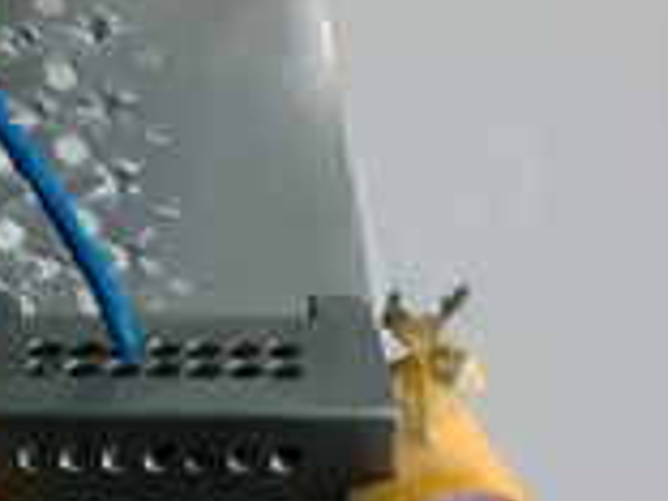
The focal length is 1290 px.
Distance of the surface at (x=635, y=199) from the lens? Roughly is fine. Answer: 38 centimetres
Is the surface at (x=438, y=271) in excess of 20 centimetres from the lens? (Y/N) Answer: Y
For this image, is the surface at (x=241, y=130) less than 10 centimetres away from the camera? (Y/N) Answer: N
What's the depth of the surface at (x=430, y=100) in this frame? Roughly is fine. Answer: 37 centimetres
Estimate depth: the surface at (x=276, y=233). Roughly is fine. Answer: 35 centimetres
